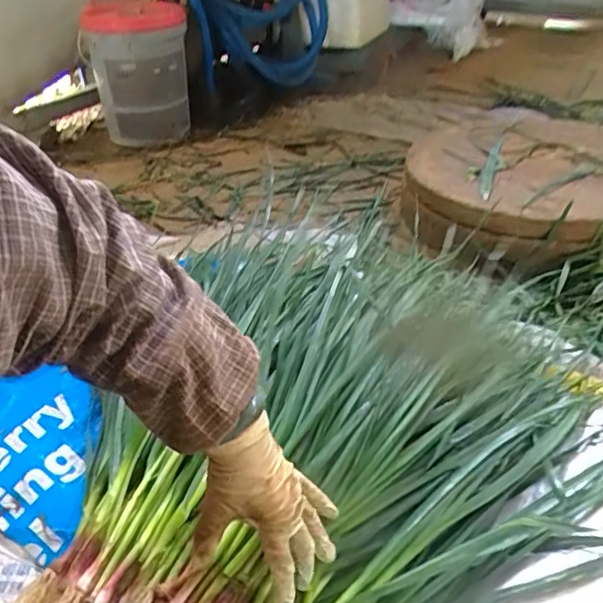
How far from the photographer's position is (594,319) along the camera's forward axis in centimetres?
96.0

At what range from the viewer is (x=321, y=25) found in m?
1.74

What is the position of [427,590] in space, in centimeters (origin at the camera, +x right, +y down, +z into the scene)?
(12.0, 27.5, 56.5)

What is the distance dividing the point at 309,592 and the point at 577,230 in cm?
75.7

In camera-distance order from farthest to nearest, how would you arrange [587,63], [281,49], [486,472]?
[281,49], [587,63], [486,472]

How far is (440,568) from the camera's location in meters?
0.57

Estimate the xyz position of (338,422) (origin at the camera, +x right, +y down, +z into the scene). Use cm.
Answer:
(3.7, 12.2, 59.7)

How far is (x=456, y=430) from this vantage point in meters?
0.66

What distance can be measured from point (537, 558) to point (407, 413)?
202 mm

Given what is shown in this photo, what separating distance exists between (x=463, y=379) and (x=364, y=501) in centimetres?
20.1

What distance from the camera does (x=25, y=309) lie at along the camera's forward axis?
1.079 ft

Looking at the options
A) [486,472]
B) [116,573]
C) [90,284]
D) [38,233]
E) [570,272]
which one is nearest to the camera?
[38,233]

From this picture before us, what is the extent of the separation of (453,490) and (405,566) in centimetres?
10.1

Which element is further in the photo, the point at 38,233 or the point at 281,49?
the point at 281,49

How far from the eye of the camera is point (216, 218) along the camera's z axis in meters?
1.31

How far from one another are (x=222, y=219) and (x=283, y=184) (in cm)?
23.6

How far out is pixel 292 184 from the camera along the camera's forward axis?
1.40 m

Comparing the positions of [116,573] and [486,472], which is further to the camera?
[486,472]

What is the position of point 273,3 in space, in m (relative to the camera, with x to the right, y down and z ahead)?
(-0.079, -0.830, 1.676)

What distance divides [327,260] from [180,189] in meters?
0.73

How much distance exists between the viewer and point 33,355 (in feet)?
1.21

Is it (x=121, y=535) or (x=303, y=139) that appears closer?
(x=121, y=535)

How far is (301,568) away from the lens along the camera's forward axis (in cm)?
51.8
